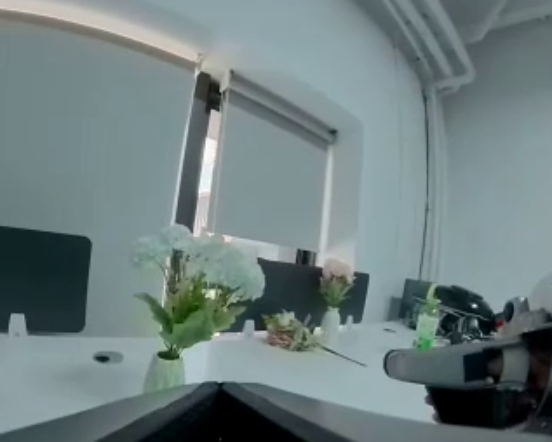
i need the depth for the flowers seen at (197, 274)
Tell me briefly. Estimated at 24.8 centimetres.
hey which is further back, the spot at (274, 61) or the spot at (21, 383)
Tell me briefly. That's the spot at (274, 61).
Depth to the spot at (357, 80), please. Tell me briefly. It's roughly 136.9 centimetres from the lens.
